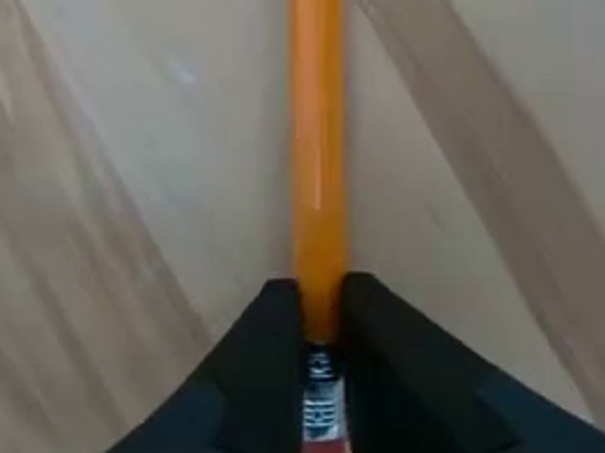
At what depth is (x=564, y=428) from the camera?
66 millimetres

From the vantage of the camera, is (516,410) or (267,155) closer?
(516,410)

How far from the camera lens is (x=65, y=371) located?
4.28 inches

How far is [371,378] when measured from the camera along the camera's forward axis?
0.086 metres

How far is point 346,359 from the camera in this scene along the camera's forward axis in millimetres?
96

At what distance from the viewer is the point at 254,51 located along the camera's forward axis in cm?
10.2

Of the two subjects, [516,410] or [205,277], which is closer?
[516,410]

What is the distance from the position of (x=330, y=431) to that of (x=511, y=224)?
37 mm

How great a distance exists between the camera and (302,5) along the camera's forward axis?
3.74 inches

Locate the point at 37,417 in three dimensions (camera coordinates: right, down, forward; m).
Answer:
(-0.040, 0.028, 0.110)

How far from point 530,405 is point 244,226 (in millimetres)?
48

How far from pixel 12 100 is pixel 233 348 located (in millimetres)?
52

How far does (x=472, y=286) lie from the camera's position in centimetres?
10.4

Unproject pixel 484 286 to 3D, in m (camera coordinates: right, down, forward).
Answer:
(0.025, 0.008, 0.104)

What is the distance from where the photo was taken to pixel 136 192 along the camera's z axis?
10.5 cm

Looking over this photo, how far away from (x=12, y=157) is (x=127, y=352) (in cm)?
3.3

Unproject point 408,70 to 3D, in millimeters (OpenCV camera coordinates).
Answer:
(14, -21, 101)

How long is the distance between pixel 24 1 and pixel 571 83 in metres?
0.076

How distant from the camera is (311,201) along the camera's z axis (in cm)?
9.8

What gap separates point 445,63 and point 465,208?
0.065ft

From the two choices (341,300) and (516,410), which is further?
(341,300)
